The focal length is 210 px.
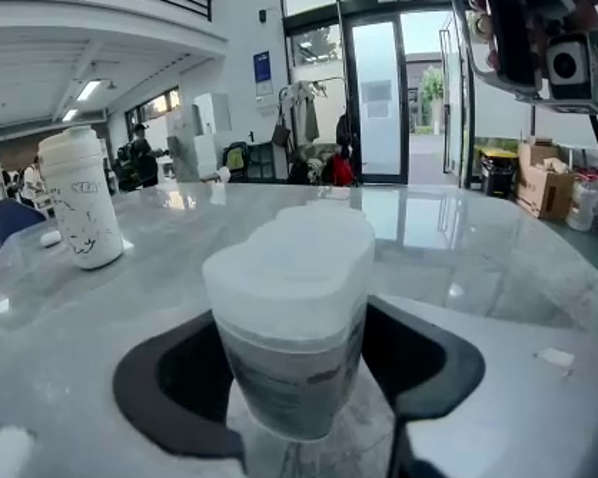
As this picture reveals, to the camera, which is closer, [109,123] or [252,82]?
[252,82]

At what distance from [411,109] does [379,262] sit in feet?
11.074

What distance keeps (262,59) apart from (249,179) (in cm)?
195.9

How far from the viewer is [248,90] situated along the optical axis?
2902 millimetres

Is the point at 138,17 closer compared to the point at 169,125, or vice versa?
the point at 138,17

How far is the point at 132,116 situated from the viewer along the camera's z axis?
4.501 metres

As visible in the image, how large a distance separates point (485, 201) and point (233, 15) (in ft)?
14.158

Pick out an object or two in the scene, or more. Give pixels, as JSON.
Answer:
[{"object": "lidded cotton swab container", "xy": [292, 325]}, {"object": "table", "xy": [67, 304]}]

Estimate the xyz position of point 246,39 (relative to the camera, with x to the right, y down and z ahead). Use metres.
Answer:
(-0.857, -3.121, 2.459)

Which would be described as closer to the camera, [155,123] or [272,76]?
[272,76]

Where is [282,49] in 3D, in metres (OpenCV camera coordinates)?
(-0.250, -2.772, 2.413)

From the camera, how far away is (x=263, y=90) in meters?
2.814

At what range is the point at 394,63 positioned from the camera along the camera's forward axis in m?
2.128

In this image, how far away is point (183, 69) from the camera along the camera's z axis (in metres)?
3.110

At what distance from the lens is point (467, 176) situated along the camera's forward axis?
2.401m

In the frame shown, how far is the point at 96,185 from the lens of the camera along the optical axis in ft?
0.705

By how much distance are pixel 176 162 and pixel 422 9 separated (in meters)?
4.751

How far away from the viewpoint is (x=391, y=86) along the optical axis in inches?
90.78
